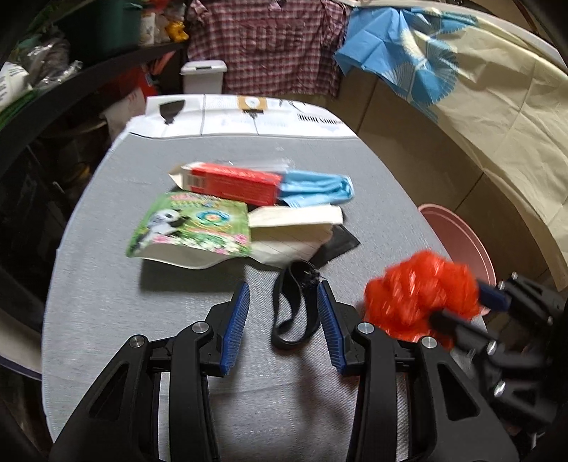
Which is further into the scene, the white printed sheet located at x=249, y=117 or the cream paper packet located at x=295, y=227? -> The white printed sheet, it's more distant.
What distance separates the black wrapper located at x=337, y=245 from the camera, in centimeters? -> That's 22cm.
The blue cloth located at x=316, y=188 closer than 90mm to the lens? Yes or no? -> no
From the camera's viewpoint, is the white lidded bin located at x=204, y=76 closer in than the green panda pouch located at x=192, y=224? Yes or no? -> no
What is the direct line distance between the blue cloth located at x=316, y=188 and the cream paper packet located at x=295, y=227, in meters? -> Around 0.07m, point to point.
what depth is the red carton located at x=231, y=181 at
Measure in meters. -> It's about 0.20m away.
